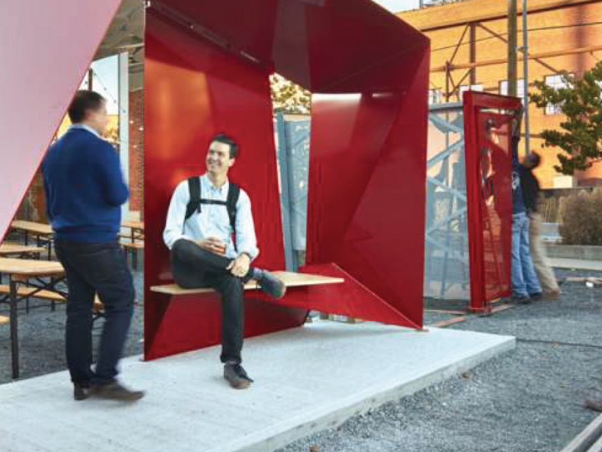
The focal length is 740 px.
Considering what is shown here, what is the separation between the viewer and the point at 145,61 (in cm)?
500

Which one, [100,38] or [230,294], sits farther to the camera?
[230,294]

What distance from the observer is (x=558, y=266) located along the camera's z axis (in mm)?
13156

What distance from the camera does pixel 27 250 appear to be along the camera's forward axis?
8.46 meters

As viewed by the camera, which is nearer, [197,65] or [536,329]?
[197,65]

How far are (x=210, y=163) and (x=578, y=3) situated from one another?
90.2ft

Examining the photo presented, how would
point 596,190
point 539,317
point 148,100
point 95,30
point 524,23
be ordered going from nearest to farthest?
point 95,30
point 148,100
point 539,317
point 596,190
point 524,23

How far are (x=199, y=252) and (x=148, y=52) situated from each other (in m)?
1.41

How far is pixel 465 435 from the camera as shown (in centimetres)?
401

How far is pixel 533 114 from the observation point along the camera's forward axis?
30588 millimetres

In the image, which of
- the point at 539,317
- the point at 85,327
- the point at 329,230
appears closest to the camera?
the point at 85,327

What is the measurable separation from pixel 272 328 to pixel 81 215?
2433 mm

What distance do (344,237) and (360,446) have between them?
8.76 feet

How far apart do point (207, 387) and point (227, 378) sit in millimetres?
125

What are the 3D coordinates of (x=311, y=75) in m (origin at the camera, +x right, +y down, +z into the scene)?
(0.09, -1.25, 6.18)

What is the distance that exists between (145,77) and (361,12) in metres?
1.55

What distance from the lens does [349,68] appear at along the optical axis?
609cm

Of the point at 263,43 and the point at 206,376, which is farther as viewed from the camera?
the point at 263,43

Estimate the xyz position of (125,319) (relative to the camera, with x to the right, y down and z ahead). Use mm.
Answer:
(-956, 512, 4095)

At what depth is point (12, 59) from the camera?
8.63 feet

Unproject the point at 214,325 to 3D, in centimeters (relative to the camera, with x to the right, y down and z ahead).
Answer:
(-64, 74, 554)

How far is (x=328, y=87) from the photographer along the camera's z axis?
631cm

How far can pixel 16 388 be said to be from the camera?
441 cm
